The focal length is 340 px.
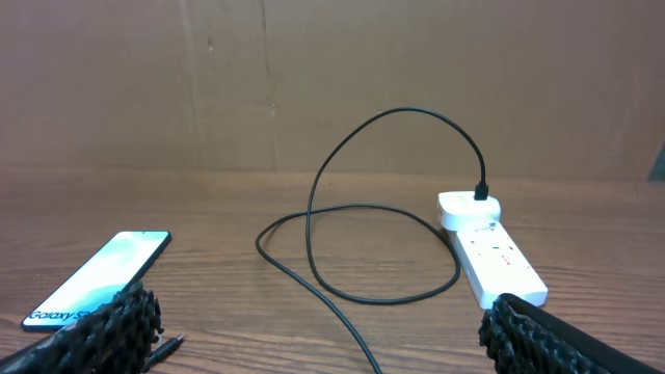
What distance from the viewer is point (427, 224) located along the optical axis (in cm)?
46.0

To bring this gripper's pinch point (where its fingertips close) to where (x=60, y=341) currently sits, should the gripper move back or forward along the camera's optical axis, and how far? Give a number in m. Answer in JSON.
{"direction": "back", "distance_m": 0.031}

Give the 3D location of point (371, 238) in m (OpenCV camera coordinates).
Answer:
(0.055, 0.068, 0.439)

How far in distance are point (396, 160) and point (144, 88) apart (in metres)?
0.478

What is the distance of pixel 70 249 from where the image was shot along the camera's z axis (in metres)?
0.432

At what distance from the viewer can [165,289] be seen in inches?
14.25

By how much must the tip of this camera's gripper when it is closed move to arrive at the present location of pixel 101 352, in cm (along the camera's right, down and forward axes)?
(-4.8, 0.0, -2.4)

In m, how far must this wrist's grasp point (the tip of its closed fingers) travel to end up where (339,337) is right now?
0.231

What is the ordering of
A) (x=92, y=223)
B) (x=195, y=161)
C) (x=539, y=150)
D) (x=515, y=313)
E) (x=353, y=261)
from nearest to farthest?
1. (x=515, y=313)
2. (x=353, y=261)
3. (x=92, y=223)
4. (x=539, y=150)
5. (x=195, y=161)

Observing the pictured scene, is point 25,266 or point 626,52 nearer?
point 25,266

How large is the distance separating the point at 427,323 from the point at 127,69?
2.088 ft

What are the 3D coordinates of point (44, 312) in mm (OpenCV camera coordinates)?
(-278, 123, 326)

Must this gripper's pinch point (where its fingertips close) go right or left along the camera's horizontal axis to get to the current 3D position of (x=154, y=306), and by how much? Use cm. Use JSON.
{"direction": "left", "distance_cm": 4.8}

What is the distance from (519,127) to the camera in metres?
0.567

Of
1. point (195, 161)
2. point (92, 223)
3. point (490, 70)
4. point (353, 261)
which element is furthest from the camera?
point (195, 161)

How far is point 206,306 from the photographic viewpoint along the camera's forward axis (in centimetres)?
33.9

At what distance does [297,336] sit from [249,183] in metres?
0.344

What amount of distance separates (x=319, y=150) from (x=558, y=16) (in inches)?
16.66

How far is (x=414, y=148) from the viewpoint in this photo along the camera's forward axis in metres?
0.602

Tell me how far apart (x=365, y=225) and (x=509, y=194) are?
253 millimetres

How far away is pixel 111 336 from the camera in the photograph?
7.3 centimetres

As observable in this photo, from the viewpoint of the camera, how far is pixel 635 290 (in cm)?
34.3

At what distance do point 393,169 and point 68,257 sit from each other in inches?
19.85

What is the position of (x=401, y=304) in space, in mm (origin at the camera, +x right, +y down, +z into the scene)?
(72, 119, 335)

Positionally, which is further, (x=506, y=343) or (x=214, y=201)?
(x=214, y=201)

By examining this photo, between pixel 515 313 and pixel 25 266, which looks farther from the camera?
pixel 25 266

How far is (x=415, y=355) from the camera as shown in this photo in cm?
28.3
